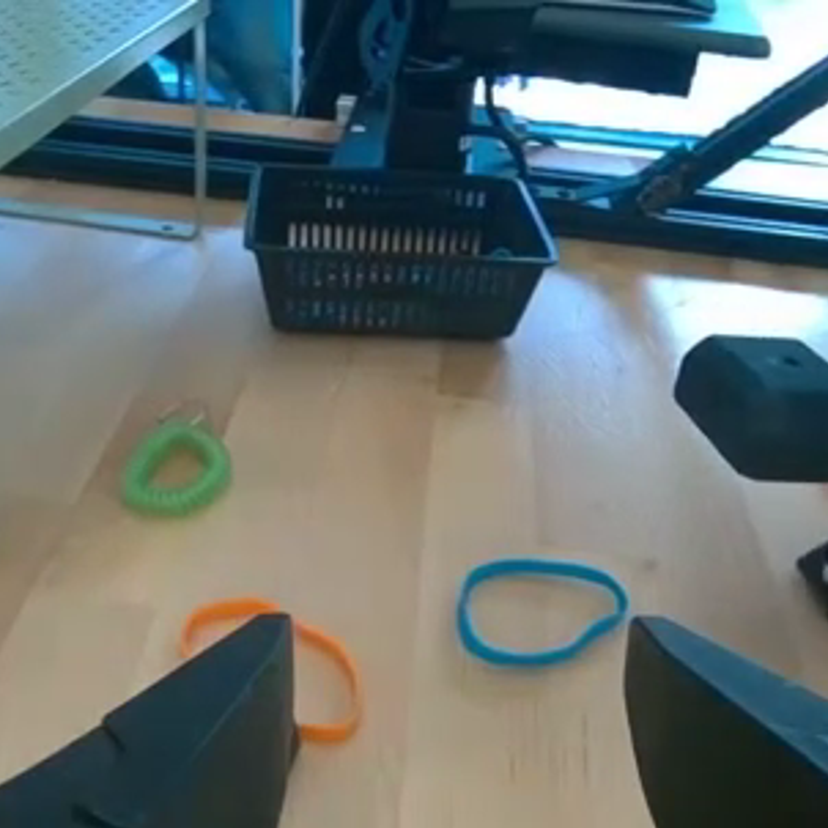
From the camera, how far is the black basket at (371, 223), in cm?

52.9 cm

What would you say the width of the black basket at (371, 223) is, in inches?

6.0 in

